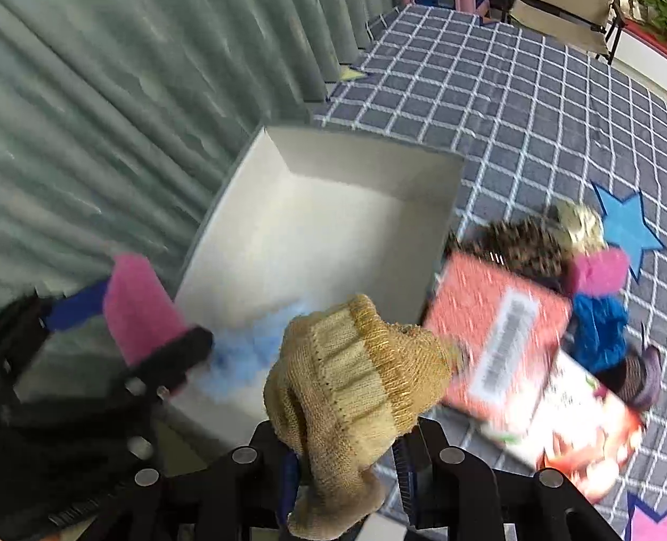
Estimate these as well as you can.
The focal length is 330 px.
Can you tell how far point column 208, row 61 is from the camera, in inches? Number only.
27.0
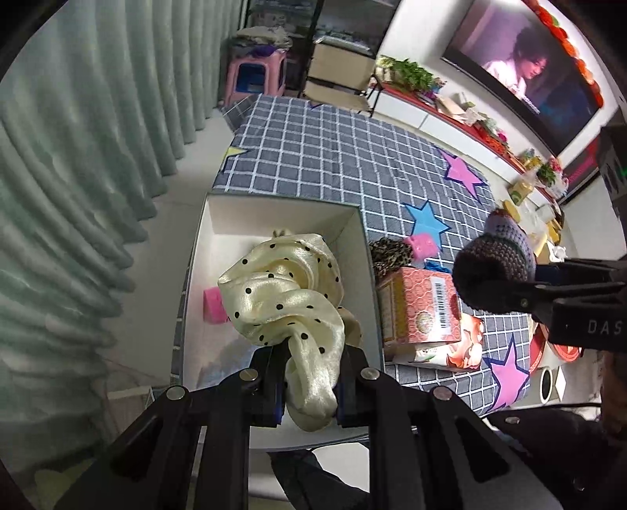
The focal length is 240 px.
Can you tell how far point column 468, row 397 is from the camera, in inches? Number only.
12.6
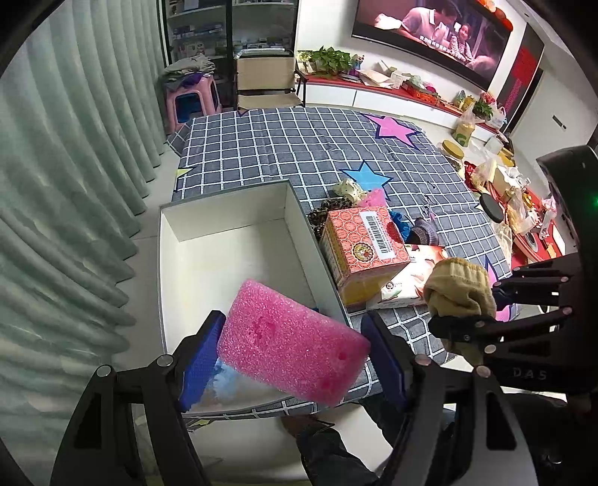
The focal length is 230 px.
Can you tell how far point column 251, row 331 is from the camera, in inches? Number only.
3.8
